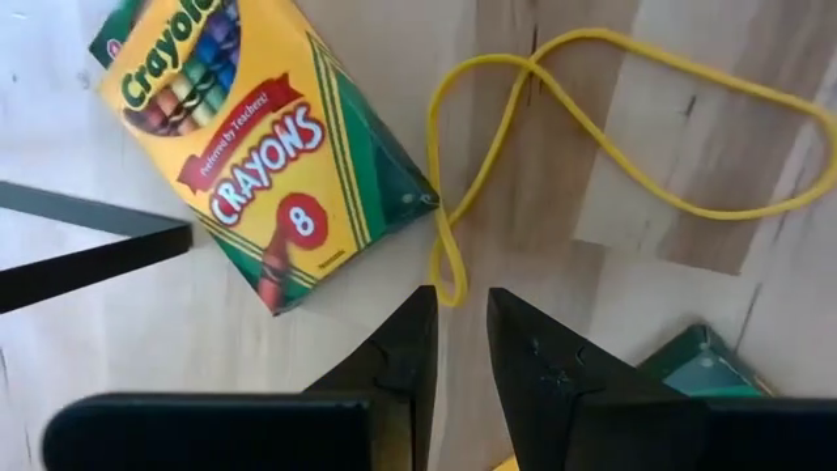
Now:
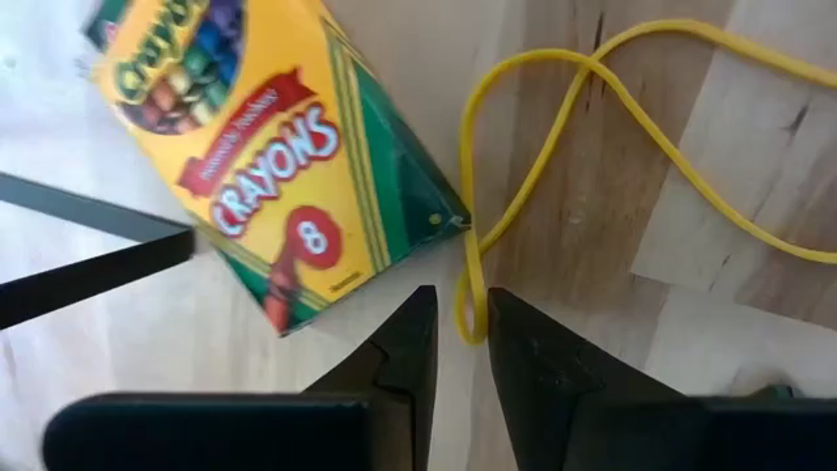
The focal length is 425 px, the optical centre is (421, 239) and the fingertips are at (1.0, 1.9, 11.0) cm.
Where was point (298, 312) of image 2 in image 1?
[289, 290]
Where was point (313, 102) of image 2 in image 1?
[300, 102]
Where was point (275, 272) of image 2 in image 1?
[268, 255]
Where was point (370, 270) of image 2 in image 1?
[354, 247]
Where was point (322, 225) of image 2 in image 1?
[310, 210]
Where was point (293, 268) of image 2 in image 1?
[284, 250]
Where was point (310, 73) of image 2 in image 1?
[297, 78]
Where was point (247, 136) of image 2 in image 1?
[242, 134]
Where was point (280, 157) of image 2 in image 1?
[272, 151]
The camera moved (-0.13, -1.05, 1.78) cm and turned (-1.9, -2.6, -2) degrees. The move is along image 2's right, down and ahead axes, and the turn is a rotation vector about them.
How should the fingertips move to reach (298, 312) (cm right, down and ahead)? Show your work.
In image 1: (289, 290)
Lens distortion: small
With the camera's turn undone = (289, 290) rotated by (1.9, 2.6, 2) degrees = (309, 271)
Disparity in y = 271 - 312 = -41 px
Pixels from centre = 271 - 239 = 32 px
Depth = (focal length · move down - pixels from centre · move ahead) / disparity = (425 · (-1.05) - 32 · 1.78) / (-41) = (-446.25 - 56.96) / (-41) = -503.21 / (-41) = 12.3 cm
Right of the camera = (x - centre x) · depth / focal length = (298 - 421) · 12.3 / 425 = -3.6 cm
Down from the camera = (y - centre y) · depth / focal length = (312 - 239) · 12.3 / 425 = 2.1 cm
Offset = (right, down, depth) - fingertips = (-3.6, 2.1, 12.3) - (1.0, 1.9, 11.0) = (-4.6, 0.2, 1.3) cm
Between the fingers? maybe
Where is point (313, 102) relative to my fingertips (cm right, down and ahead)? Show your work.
In image 1: (300, 102)
Lens distortion: small
With the camera's turn undone = (300, 102) rotated by (1.9, 2.6, 2) degrees = (324, 84)
Disparity in y = 84 - 102 = -18 px
Pixels from centre = 84 - 239 = -155 px
Depth = (focal length · move down - pixels from centre · move ahead) / disparity = (425 · (-1.05) - (-155) · 1.78) / (-18) = (-446.25 - (-275.9)) / (-18) = -170.35 / (-18) = 9.5 cm
Right of the camera = (x - centre x) · depth / focal length = (313 - 421) · 9.5 / 425 = -2.4 cm
Down from the camera = (y - centre y) · depth / focal length = (102 - 239) · 9.5 / 425 = -3.1 cm
Offset = (right, down, depth) - fingertips = (-2.4, -3.1, 9.5) - (1.0, 1.9, 11.0) = (-3.4, -5.0, -1.5) cm
Between the fingers? no
